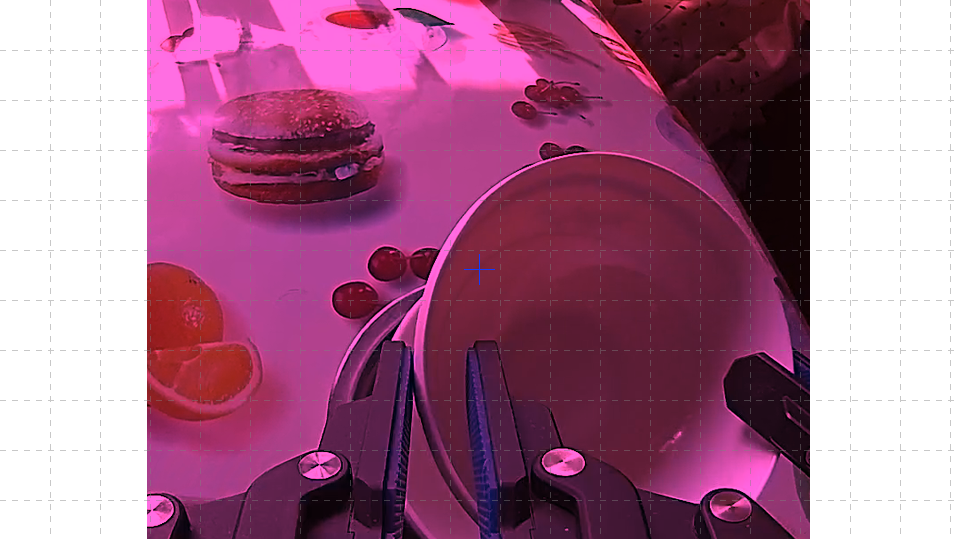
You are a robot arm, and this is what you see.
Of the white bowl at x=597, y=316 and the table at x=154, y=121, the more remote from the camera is the table.
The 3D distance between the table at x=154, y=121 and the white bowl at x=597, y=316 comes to 23.8 centimetres.
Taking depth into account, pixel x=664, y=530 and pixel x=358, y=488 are 4.7 centimetres apart.
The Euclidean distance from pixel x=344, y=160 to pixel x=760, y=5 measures 59.4 centimetres.
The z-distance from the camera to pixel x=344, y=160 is 27.3 centimetres.
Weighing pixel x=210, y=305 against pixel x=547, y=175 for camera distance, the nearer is pixel x=547, y=175.
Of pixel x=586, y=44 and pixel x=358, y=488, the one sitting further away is pixel x=586, y=44.
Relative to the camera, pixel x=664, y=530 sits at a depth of 7.2 centimetres.
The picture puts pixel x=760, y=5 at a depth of 56.9 centimetres.
